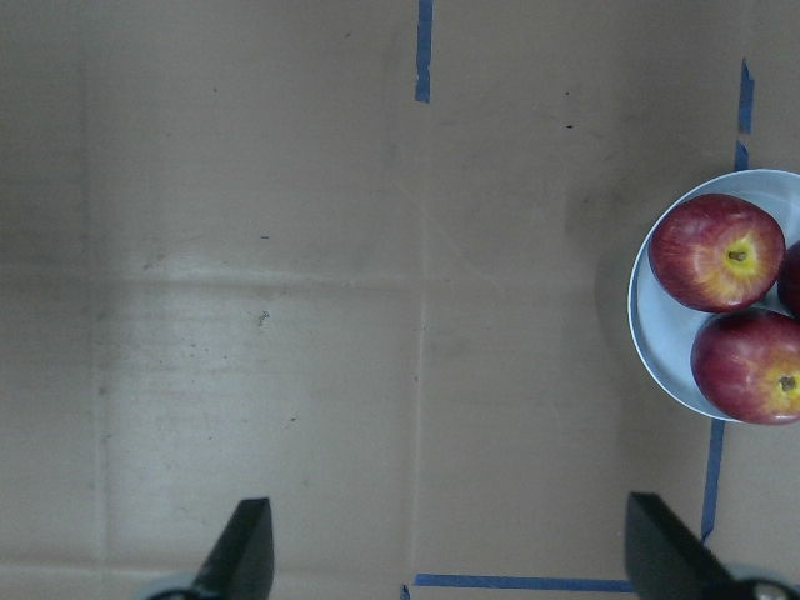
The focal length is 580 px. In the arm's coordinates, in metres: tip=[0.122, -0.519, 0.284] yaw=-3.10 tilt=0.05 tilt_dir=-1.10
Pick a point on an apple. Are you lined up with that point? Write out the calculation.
Apple: at (718, 249)
Going straight down, the gripper lands at: (427, 359)
Offset right in the picture ~ 0.180 m
Offset up in the picture ~ 0.078 m
Picture right, in the arm's axes = (cos(yaw), sin(yaw)) = (cos(-3.10), sin(-3.10)) = (-0.999, -0.042)
Picture up, in the arm's axes = (-sin(yaw), cos(yaw)) = (0.042, -0.999)
Move = offset right * picture right + offset up * picture up = 0.180 * (-0.999, -0.042) + 0.078 * (0.042, -0.999) = (-0.177, -0.085) m
Target = tip + move = (0.122, -0.519) + (-0.177, -0.085) = (-0.055, -0.604) m
Distance to move = sqrt((-0.177)**2 + (-0.085)**2) = 0.196 m
Lined up (within 0.02 m)? 0.196 >= 0.02, so no
